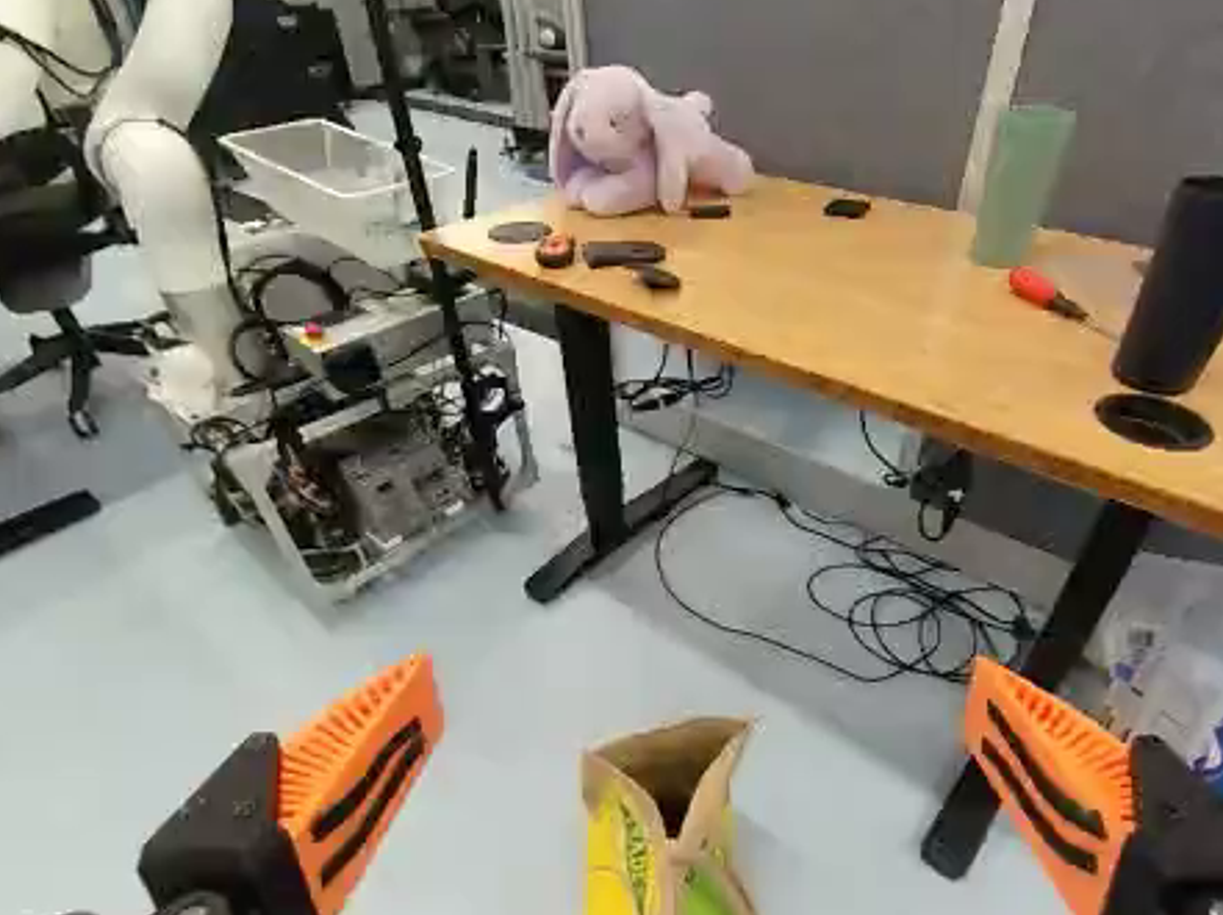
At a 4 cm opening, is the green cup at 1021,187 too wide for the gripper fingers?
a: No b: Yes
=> b
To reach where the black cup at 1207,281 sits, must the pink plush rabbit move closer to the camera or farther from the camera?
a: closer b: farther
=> a
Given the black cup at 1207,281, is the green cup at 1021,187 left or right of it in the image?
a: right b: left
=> b
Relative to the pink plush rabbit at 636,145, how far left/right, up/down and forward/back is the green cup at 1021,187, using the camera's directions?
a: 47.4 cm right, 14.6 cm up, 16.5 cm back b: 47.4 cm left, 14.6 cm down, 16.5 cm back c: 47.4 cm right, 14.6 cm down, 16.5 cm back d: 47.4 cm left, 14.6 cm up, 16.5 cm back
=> c
